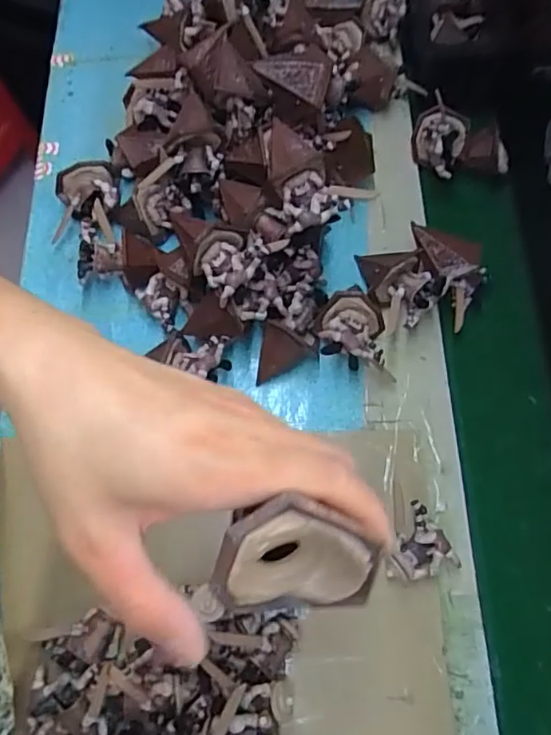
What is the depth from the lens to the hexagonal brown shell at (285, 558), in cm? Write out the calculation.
Edges: (219, 552), (381, 552)
Physical size parallel to the image plane ≈ 5.9 cm
Apparent size = 381 − 219 = 162 px
Focal length ≈ 580 px
Distance from the camera = focal length × physical size / apparent size = 580 × 5.9 / 162 = 21.1 cm
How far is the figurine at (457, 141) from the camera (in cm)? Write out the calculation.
Edges: (417, 119), (507, 172)
Physical size parallel to the image plane ≈ 11.9 cm
Apparent size = √((507 − 417)² + (172 − 119)²) = 104 px
Distance from the camera = focal length × physical size / apparent size = 580 × 11.9 / 104 = 66.4 cm
